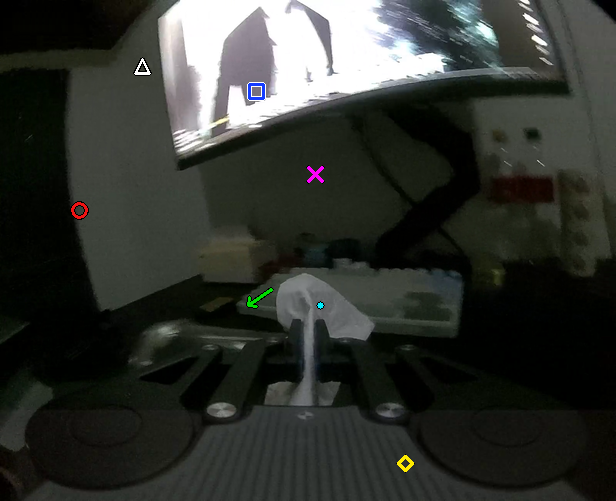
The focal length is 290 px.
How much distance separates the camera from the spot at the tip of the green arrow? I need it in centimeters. I'd say 41.1 cm.
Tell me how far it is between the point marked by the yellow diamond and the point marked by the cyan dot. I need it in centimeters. Straight line: 10.8 cm.
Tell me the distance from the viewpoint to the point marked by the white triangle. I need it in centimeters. Around 78.9 cm.
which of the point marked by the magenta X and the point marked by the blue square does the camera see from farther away The point marked by the magenta X is the farther one.
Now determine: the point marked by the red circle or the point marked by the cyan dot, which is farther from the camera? That would be the point marked by the red circle.
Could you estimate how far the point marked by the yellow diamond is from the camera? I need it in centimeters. It's roughly 4.2 cm from the lens.
